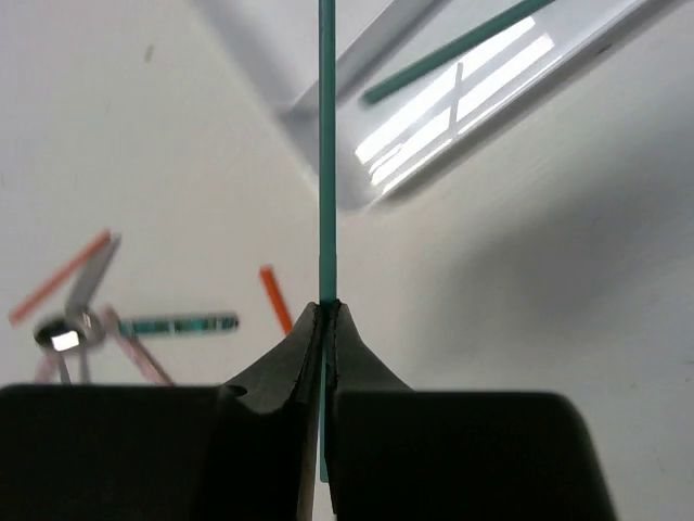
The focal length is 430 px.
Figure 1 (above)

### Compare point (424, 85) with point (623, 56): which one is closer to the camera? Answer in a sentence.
Of point (623, 56) and point (424, 85), the one nearer the lens is point (623, 56).

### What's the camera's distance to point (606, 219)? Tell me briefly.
The picture puts point (606, 219) at a depth of 0.211 m.

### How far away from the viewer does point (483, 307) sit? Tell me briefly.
Along the camera's viewing axis, point (483, 307) is 0.247 m out.

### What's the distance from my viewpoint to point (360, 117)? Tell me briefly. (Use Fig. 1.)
The distance from the camera to point (360, 117) is 0.240 m.

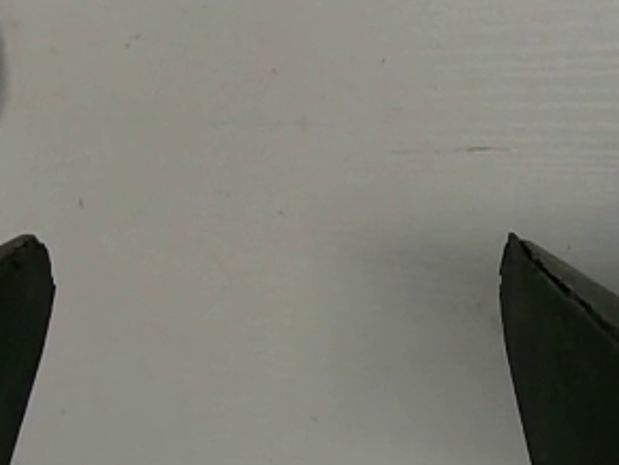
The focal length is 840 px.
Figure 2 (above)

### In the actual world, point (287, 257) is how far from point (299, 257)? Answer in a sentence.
The direct distance between point (287, 257) and point (299, 257) works out to 0.005 m.

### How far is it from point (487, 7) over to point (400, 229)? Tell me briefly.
From point (487, 7) to point (400, 229) it is 0.077 m.

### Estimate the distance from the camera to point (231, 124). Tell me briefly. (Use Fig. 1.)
The distance between the lens and point (231, 124) is 0.274 m.

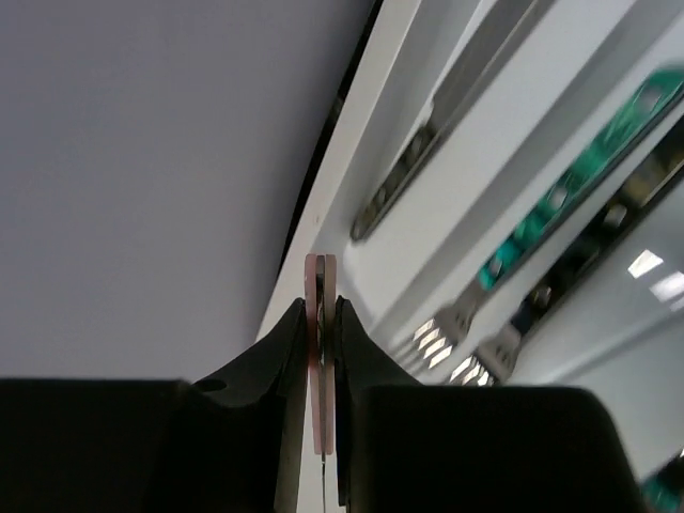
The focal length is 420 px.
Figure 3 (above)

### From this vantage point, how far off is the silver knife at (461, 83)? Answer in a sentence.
The estimated depth of the silver knife at (461, 83) from the camera is 0.209 m.

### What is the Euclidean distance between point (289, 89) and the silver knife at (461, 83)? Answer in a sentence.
The silver knife at (461, 83) lies at a distance from point (289, 89) of about 0.133 m.

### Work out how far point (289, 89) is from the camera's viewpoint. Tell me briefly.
The distance between the lens and point (289, 89) is 0.294 m.

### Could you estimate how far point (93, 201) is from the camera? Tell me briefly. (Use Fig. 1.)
The picture puts point (93, 201) at a depth of 0.341 m.

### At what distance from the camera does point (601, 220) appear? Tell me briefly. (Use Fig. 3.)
The depth at point (601, 220) is 0.164 m.

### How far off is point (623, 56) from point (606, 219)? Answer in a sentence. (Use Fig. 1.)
Measured in 3D, the distance from point (606, 219) to point (623, 56) is 0.075 m.

